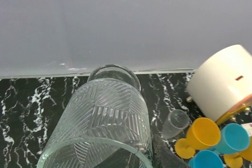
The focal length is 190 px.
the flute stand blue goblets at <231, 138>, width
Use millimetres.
84 mm
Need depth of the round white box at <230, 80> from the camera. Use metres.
0.540 m
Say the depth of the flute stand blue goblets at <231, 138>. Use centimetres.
56.5 cm
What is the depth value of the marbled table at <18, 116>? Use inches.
23.5 in
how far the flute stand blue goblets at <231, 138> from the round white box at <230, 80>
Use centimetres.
17.5 cm
